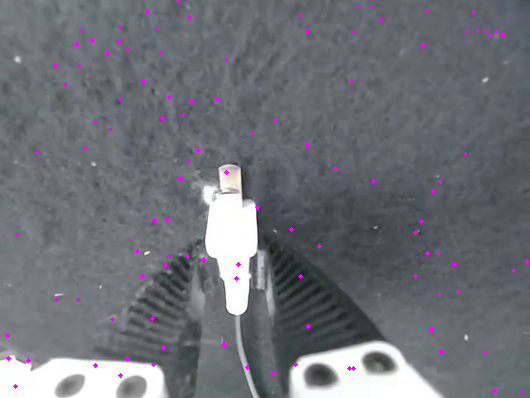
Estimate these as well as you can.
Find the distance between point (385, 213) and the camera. 4.5 in
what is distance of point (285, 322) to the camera 3.6 in
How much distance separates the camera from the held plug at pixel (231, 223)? 4.3 in
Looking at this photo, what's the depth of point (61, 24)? 3.7 in
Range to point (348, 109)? 3.9 in
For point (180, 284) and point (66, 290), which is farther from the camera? Point (66, 290)
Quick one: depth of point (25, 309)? 5.9 in
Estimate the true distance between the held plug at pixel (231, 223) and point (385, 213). 1.8 in
